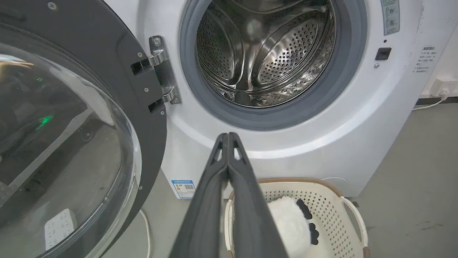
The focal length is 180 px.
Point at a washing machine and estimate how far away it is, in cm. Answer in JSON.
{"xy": [136, 76], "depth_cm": 29.4}
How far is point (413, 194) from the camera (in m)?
0.583
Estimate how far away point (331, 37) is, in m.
0.350
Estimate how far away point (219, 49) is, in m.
0.412
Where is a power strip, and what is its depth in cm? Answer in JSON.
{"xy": [61, 225], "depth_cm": 28.3}
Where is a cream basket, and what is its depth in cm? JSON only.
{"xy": [341, 244], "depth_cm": 44.3}
